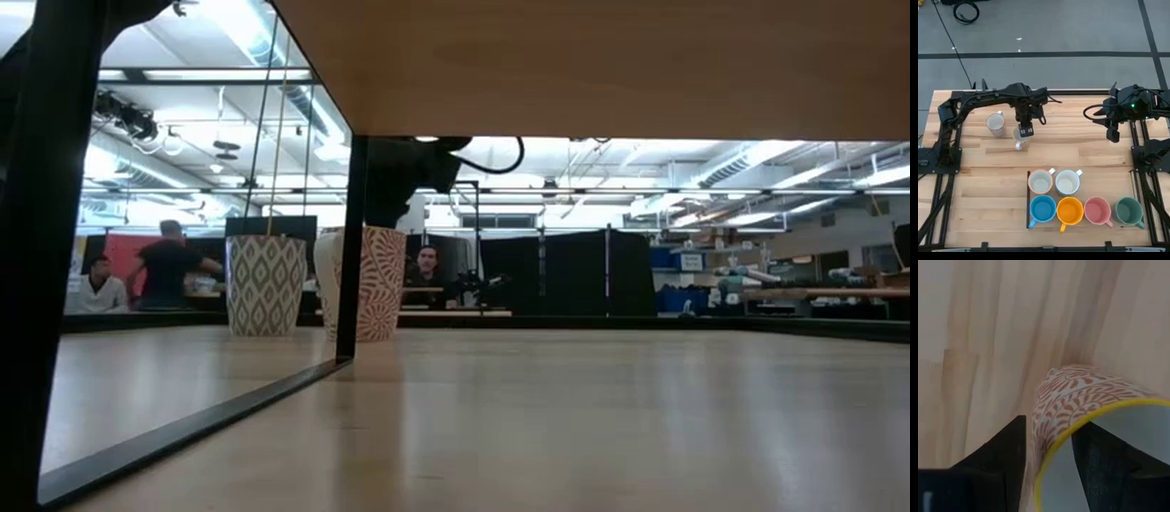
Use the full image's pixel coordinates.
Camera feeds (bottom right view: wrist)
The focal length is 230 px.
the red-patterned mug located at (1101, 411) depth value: 9.3 cm.
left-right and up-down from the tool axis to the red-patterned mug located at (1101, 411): 1.8 cm to the right, then 1.5 cm up.
